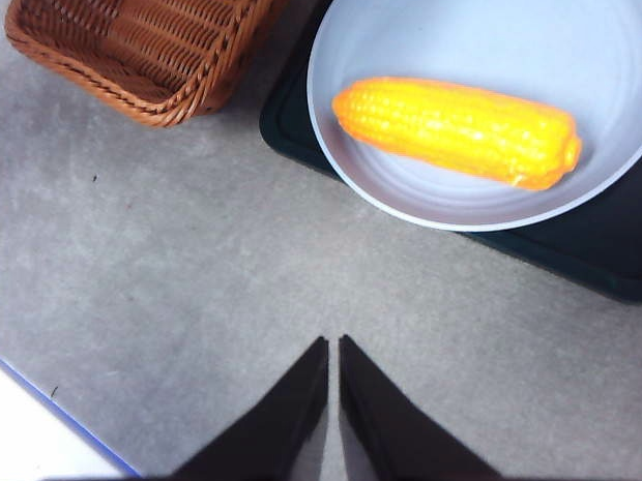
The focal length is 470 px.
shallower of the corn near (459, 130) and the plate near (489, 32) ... The corn.
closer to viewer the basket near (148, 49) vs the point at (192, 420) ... The point at (192, 420).
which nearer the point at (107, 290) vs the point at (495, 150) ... The point at (495, 150).
